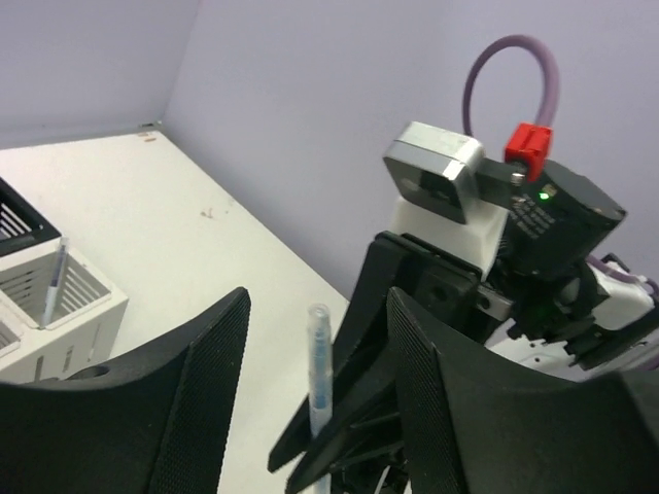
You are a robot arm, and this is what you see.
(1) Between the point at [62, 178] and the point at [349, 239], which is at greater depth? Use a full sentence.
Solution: When the point at [62, 178] and the point at [349, 239] are compared by camera distance, the farther is the point at [349, 239].
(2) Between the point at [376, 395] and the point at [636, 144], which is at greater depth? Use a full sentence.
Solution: When the point at [376, 395] and the point at [636, 144] are compared by camera distance, the farther is the point at [636, 144].
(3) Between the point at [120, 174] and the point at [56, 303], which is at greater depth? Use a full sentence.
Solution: When the point at [120, 174] and the point at [56, 303] are compared by camera distance, the farther is the point at [120, 174].
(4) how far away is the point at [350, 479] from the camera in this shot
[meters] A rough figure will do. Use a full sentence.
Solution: Measured from the camera, the point at [350, 479] is 0.52 m away.
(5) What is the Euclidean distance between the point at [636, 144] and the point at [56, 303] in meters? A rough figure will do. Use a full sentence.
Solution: The 3D distance between the point at [636, 144] and the point at [56, 303] comes to 0.77 m.
